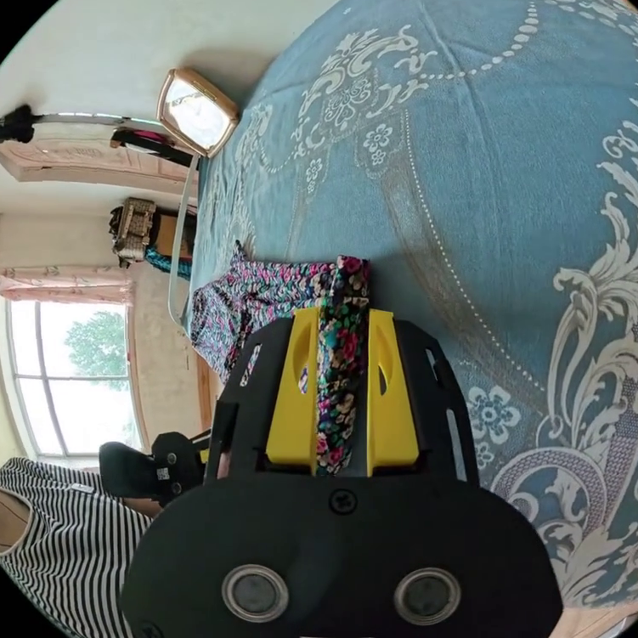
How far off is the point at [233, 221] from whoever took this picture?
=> 66.6 centimeters
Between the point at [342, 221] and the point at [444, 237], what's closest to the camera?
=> the point at [444, 237]
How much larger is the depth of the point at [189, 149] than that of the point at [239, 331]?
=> 60.6 centimeters
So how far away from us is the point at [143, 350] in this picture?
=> 305.7 centimeters
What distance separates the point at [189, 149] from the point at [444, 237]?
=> 159.3 centimeters
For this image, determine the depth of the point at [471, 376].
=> 16.0 centimeters
